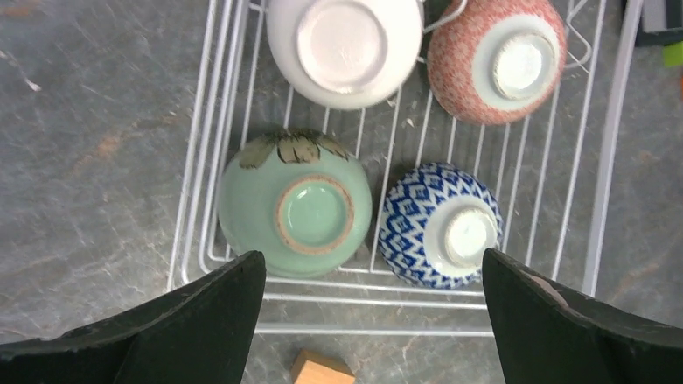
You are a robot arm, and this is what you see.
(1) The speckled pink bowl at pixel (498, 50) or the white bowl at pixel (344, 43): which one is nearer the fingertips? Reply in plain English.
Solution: My pick is the white bowl.
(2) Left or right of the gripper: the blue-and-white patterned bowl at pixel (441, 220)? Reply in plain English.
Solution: Hmm, right.
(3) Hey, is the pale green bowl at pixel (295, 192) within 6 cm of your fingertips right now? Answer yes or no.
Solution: no
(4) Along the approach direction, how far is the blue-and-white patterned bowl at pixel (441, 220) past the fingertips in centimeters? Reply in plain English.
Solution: Approx. 10.2 cm.
